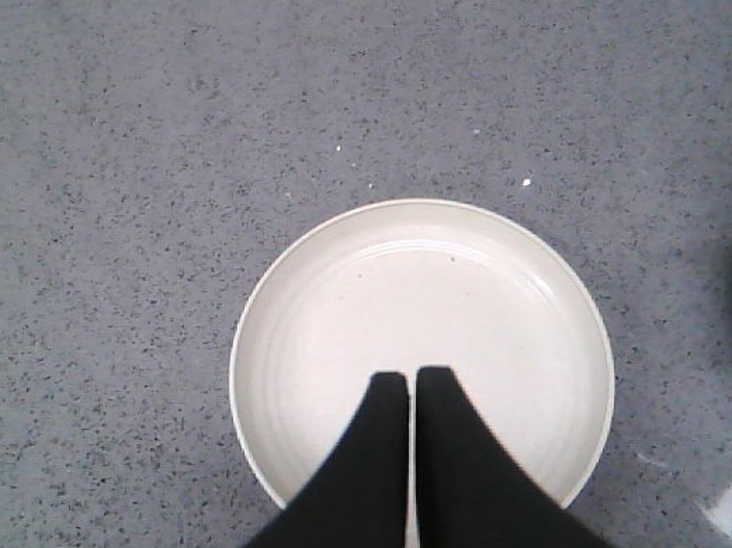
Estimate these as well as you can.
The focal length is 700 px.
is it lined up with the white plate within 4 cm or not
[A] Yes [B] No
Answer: [B] No
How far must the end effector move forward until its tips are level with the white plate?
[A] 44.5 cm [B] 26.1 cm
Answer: [B] 26.1 cm
